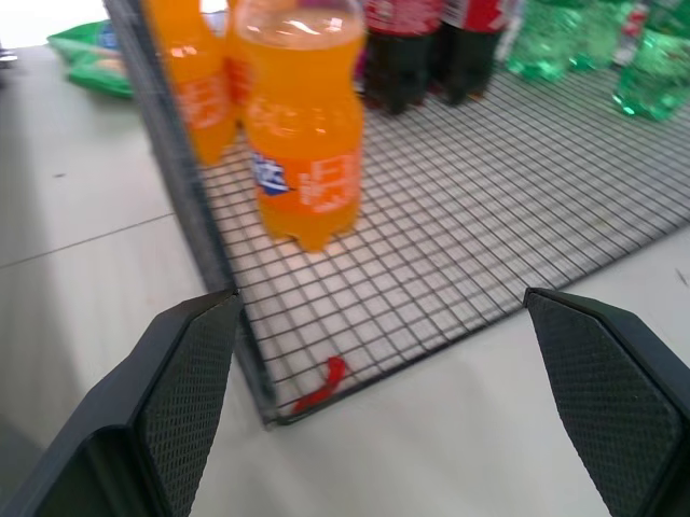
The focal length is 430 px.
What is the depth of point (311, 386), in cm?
19.6
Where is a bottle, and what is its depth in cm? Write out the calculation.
Pixel: (303, 121)
Edge pixels: (245, 126), (362, 126)
Size in pixels = 362 - 245 = 117 px
Physical size ~ 5.8 cm
Depth = focal length * physical size / size in pixels = 430 * 5.8 / 117 = 21.3 cm
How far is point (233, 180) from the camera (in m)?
0.299
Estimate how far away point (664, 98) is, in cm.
36.0
